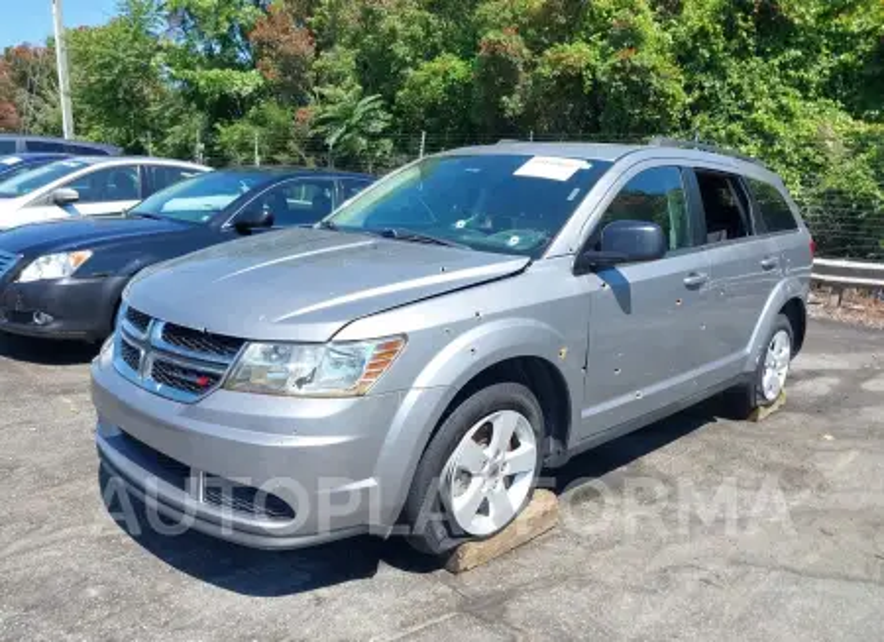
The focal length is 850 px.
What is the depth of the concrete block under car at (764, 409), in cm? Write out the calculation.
Endpoints: (748, 420), (786, 393)
True span ~ 32.0 cm
Span in pixels = sqrt((786 - 748)**2 + (420 - 393)**2) = 47 px
Distance = focal length * true span / span in pixels = 850 * 32.0 / 47 = 578.7 cm
